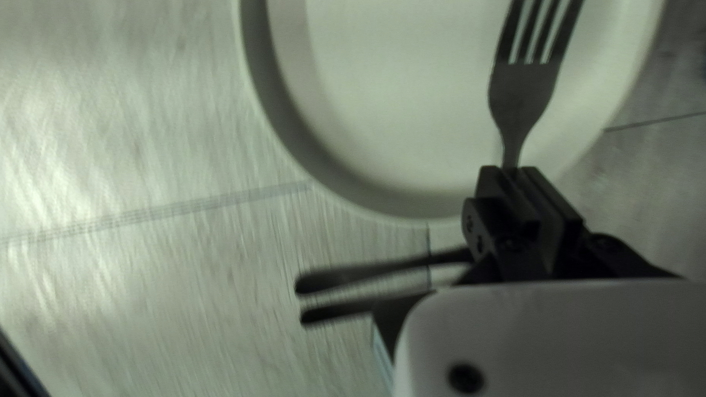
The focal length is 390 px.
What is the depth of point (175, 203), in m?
0.266
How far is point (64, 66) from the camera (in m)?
0.218
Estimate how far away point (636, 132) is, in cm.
31.3
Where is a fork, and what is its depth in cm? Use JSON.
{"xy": [540, 21], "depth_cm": 12.4}
